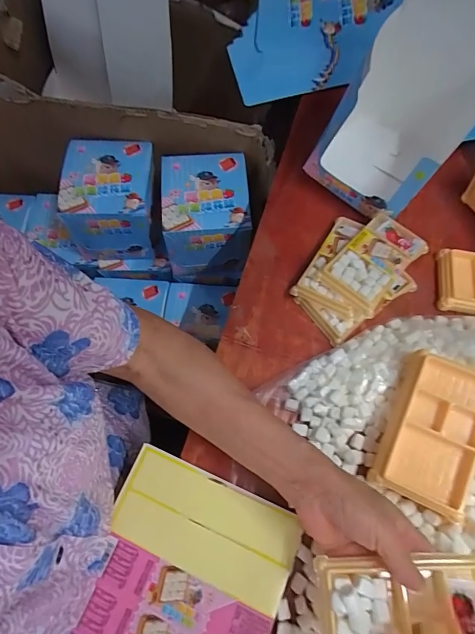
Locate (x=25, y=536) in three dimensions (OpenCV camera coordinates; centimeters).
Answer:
(-14.1, 14.6, 25.7)

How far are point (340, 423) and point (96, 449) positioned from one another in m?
0.240

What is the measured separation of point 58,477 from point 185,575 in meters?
0.155

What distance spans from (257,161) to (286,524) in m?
0.566

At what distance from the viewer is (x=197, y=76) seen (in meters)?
1.090

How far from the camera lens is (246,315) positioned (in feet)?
1.531

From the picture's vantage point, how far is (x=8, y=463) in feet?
0.824

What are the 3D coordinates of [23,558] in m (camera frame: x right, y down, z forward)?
(-0.142, 0.161, 0.257)

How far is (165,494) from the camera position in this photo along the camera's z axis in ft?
1.247

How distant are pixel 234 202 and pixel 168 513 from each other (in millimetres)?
461

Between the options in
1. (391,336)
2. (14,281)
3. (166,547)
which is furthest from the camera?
(391,336)

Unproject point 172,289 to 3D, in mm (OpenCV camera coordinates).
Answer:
(-125, -54, 743)

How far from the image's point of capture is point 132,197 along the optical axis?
644mm

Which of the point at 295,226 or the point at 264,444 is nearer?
the point at 264,444

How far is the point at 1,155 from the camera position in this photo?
2.360 feet

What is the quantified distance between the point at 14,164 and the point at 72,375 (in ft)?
1.978

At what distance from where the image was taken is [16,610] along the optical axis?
25.9cm

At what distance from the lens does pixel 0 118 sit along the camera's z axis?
67.0cm

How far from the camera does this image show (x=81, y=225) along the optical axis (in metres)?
0.664

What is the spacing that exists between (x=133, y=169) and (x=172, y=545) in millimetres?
581

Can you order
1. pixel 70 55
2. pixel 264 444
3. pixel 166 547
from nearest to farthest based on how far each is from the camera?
pixel 264 444, pixel 166 547, pixel 70 55

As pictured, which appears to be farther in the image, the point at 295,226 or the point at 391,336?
the point at 295,226

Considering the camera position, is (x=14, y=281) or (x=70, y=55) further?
(x=70, y=55)
